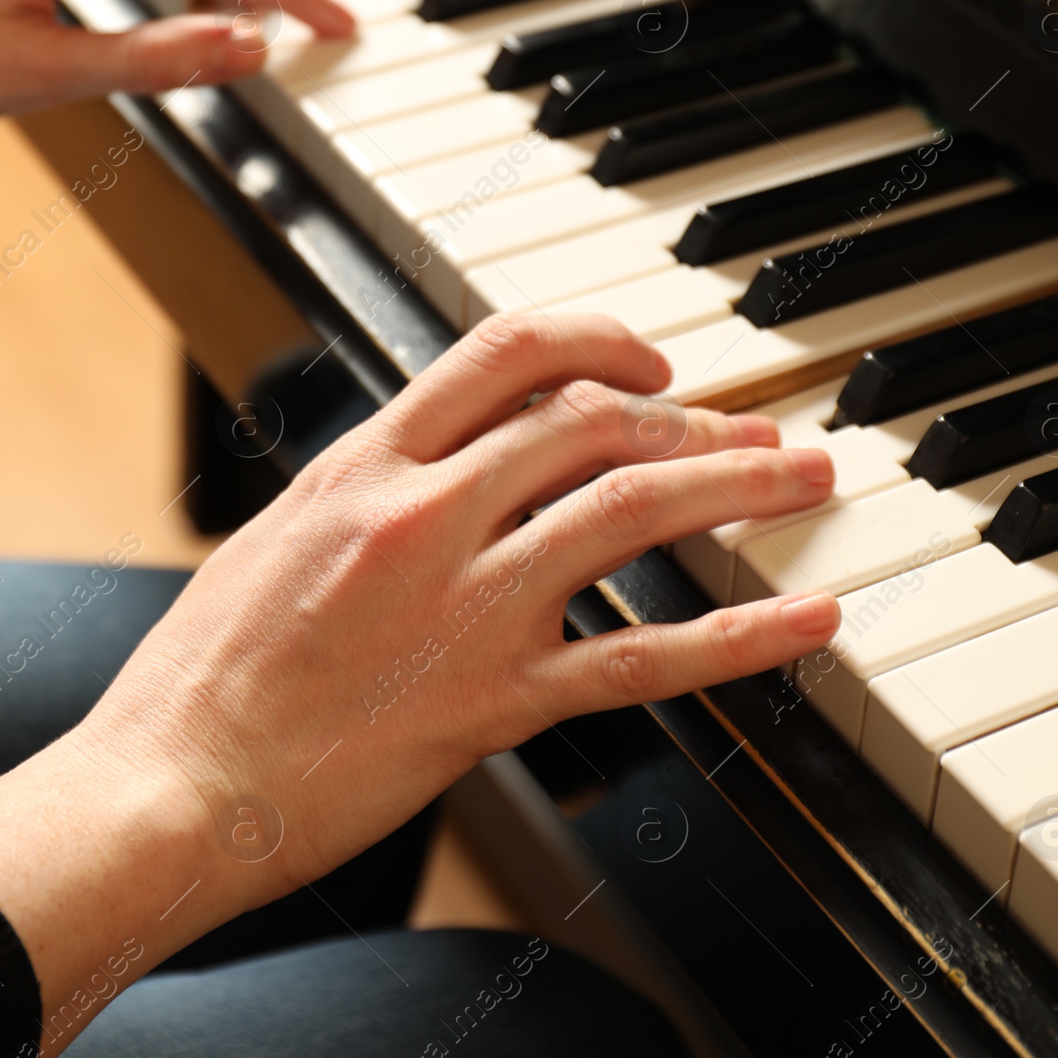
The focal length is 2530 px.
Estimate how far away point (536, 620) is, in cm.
53.2
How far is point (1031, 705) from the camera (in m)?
0.510
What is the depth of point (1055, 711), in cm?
50.9
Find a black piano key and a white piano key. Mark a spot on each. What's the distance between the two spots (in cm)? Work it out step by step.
Black piano key: at (835, 196), depth ≈ 63.0 cm
White piano key: at (648, 205), depth ≈ 63.6 cm
Difference across the image ≈ 4.6 cm
Depth difference = 63.6 − 63.0 = 0.6 cm
Straight-line distance = √(difference across the image² + depth difference²) = √(4.6² + 0.6²) = 4.6 cm
